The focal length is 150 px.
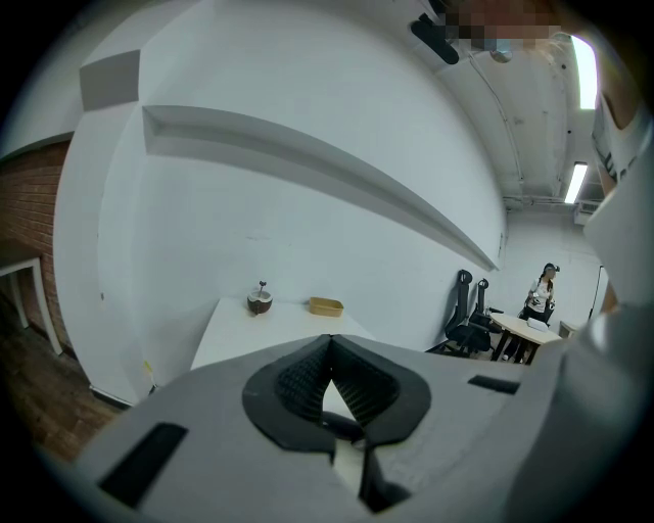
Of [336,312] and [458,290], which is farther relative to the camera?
[458,290]

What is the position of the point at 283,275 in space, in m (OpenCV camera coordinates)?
(-0.218, 0.078, 0.730)

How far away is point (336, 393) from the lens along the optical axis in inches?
11.48

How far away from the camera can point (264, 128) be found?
0.49 metres

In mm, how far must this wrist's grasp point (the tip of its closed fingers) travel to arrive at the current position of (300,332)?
489

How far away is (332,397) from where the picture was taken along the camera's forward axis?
28.2 centimetres

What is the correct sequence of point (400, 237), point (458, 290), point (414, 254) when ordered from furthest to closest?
point (458, 290) > point (414, 254) > point (400, 237)

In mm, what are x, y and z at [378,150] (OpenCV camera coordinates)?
(254, -551, 666)

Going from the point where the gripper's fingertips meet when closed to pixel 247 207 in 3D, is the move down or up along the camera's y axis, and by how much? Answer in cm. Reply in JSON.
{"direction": "up", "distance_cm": 28.1}

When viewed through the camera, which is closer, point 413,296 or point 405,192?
point 405,192

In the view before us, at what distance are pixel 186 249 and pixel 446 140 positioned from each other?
6.451ft

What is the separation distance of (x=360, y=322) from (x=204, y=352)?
90.6 cm

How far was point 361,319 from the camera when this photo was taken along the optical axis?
100.1 centimetres

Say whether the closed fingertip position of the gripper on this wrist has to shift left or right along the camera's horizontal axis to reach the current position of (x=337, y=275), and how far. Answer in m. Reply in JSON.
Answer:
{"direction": "right", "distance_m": 0.044}

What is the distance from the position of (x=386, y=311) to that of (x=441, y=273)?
0.82 metres

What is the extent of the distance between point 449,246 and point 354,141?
1.45 m

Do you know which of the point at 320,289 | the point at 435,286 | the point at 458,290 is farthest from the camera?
the point at 458,290

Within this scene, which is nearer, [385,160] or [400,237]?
[385,160]

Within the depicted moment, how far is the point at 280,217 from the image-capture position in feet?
2.23

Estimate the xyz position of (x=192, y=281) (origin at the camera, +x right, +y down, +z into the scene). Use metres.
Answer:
(-0.610, 0.100, 0.559)

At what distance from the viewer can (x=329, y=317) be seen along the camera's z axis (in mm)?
711

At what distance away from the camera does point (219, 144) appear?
50.5 centimetres

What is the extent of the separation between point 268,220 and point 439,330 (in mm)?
2344

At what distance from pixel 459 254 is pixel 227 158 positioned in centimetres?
227.6

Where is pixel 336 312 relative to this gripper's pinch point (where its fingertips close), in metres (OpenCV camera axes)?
(0.033, 0.204, 0.616)

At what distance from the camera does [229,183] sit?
1.849 ft

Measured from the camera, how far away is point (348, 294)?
35.94 inches
